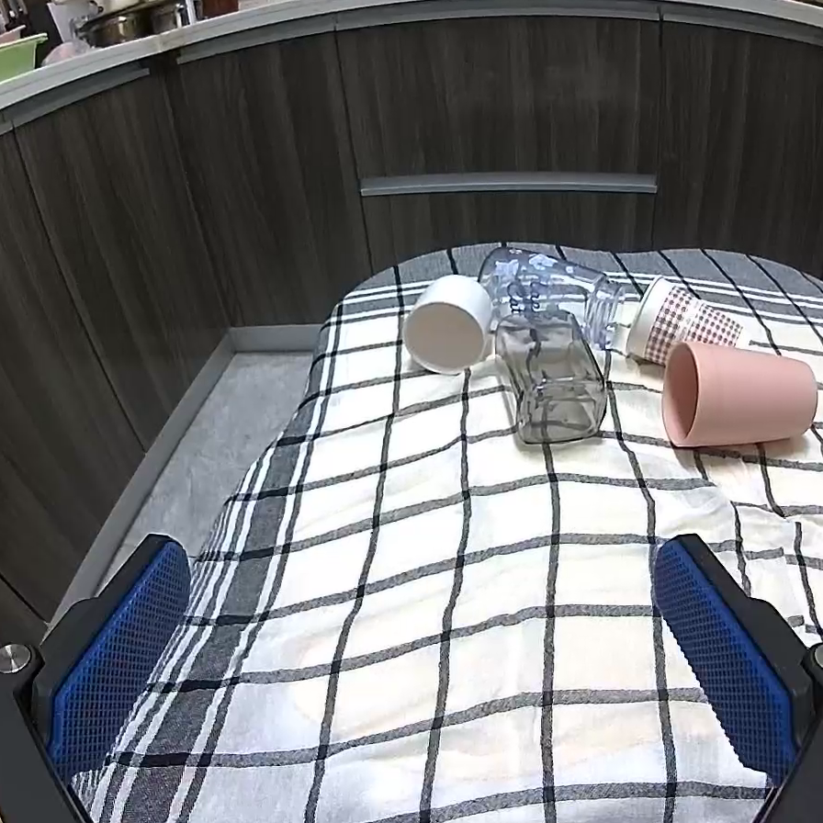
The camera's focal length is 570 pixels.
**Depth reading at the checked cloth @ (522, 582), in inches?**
12.0 inches

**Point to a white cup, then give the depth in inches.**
(445, 333), 17.6 inches

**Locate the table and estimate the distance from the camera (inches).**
(398, 582), 12.3 inches

